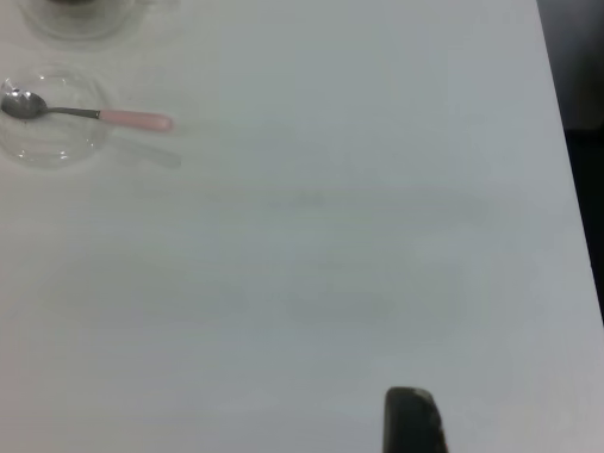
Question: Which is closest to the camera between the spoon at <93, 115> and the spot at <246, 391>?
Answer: The spot at <246, 391> is the nearer one.

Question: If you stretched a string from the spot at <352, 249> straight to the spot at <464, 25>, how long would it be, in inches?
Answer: My estimate is 9.5 in.

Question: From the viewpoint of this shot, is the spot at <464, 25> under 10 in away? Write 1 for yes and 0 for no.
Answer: 0

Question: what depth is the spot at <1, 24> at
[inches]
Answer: Somewhere near 23.4 in.

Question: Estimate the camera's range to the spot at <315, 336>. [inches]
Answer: That's 19.0 in.

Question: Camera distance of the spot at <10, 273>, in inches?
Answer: It's 19.2 in away.

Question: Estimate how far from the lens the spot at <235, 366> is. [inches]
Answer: It's about 18.5 in away.

